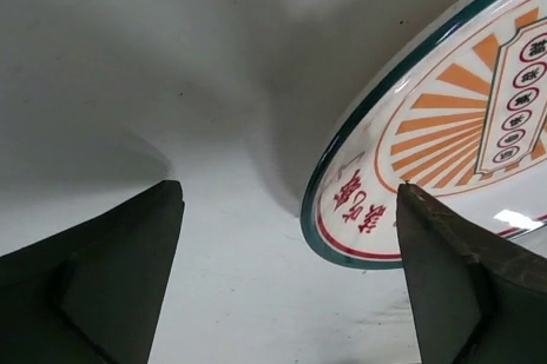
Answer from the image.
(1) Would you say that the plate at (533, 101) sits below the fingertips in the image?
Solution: No.
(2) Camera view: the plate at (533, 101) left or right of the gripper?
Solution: Right, that's it.
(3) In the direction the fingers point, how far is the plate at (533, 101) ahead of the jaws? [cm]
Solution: About 4.2 cm along the axis.
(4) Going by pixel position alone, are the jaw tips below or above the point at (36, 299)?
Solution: In the photo, the jaw tips are above the point at (36, 299).
